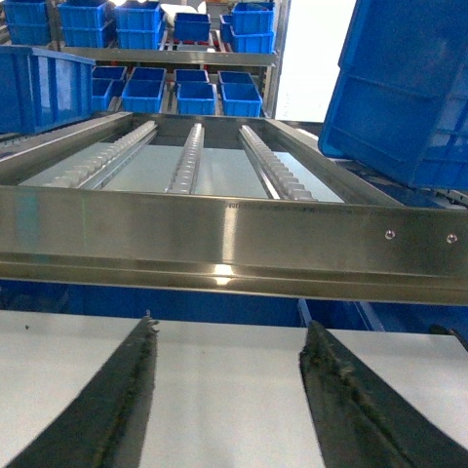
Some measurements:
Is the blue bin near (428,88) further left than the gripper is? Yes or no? no
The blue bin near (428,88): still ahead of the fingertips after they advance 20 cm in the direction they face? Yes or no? yes
